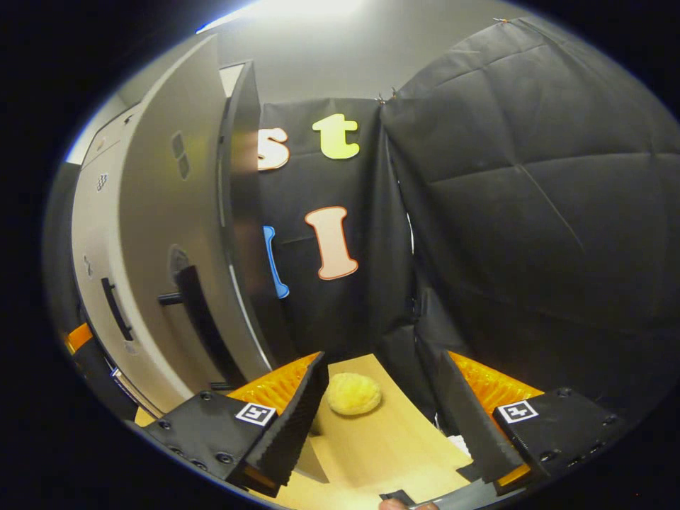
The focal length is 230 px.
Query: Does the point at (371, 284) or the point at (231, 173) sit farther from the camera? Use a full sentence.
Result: In terms of distance to the camera, between the point at (371, 284) and the point at (231, 173) the larger belongs to the point at (371, 284).
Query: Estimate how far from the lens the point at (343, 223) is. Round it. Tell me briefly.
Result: The point at (343, 223) sits 89 cm from the camera.
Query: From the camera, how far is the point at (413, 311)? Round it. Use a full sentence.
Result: Along the camera's viewing axis, the point at (413, 311) is 94 cm out.
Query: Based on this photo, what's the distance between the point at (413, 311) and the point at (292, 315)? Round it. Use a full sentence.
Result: A string stretched from the point at (413, 311) to the point at (292, 315) would measure 51 cm.
